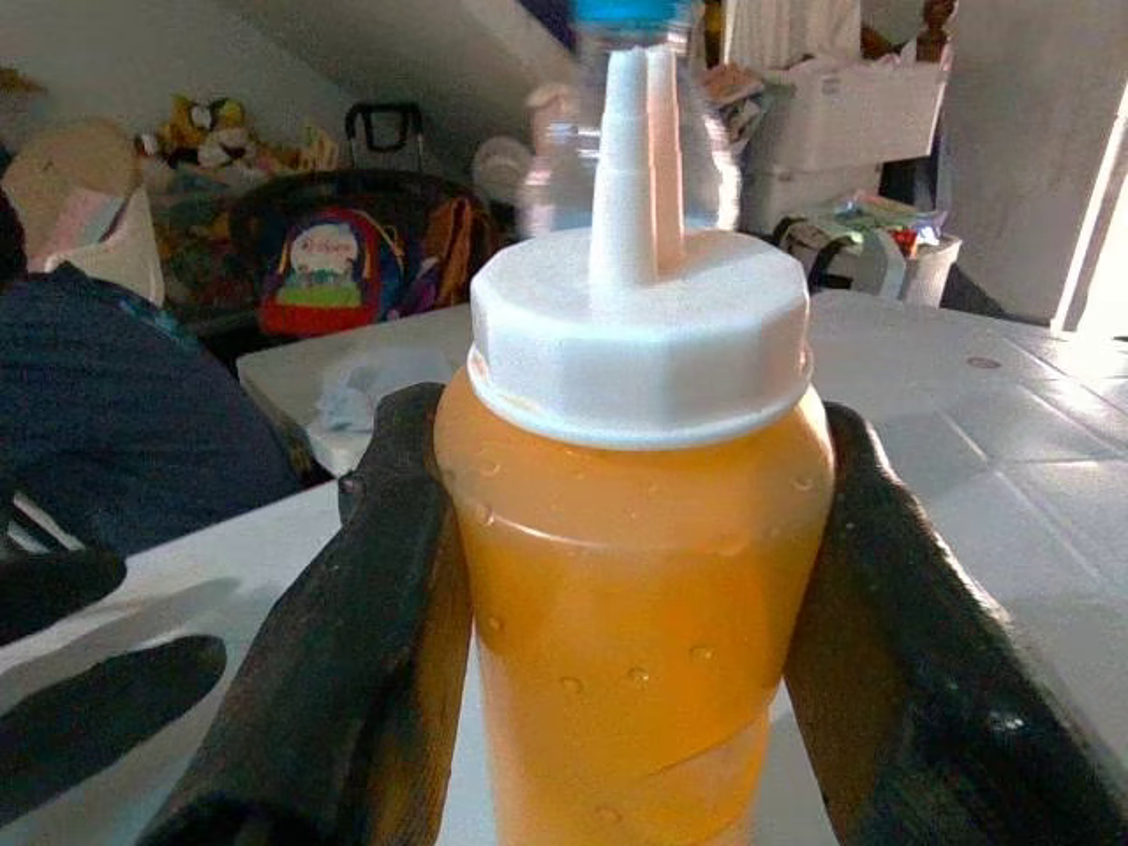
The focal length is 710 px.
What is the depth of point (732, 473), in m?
0.065
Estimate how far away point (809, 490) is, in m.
0.067
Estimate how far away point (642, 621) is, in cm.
6.7
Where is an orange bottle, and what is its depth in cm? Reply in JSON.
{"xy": [631, 445], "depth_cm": 6.2}
